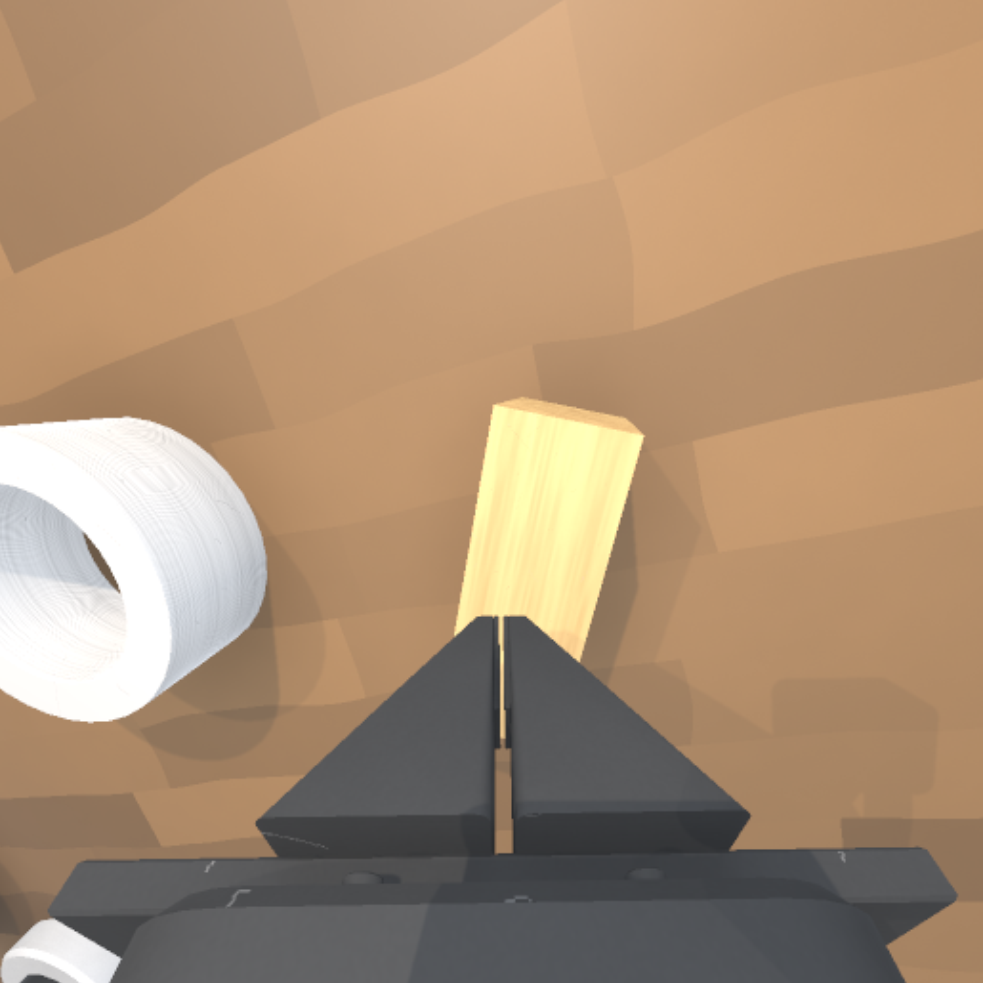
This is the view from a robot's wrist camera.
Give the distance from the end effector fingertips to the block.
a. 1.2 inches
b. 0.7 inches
a

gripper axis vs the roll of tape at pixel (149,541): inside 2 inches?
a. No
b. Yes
a

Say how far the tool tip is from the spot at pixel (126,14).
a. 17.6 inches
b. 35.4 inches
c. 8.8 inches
c

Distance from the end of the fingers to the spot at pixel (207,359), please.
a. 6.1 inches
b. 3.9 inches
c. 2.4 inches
a

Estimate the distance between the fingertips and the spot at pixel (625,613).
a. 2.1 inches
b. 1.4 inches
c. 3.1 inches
c

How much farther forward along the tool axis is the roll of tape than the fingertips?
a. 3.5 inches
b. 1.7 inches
b

